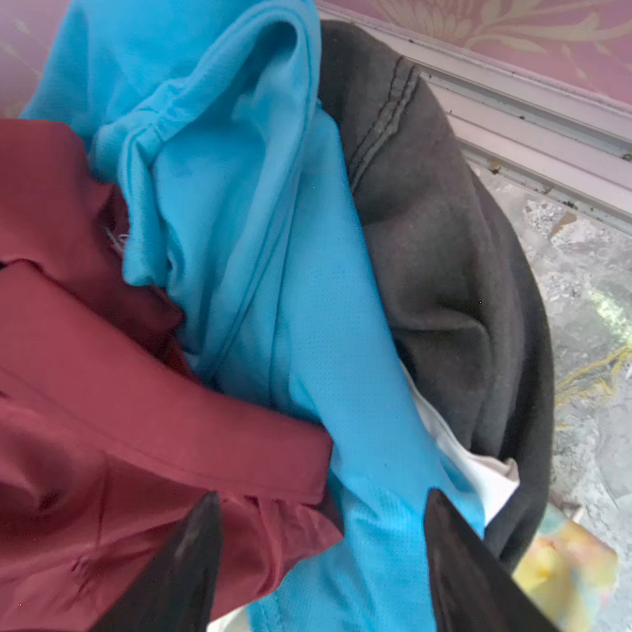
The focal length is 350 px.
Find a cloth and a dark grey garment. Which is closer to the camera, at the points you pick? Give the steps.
Cloth: at (23, 437), depth ≈ 13.8 cm
Dark grey garment: at (458, 290), depth ≈ 11.8 cm
Depths: 11.8 < 13.8
Closer to the camera: dark grey garment
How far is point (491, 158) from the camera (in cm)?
19.8
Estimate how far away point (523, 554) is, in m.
0.14
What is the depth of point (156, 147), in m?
0.13
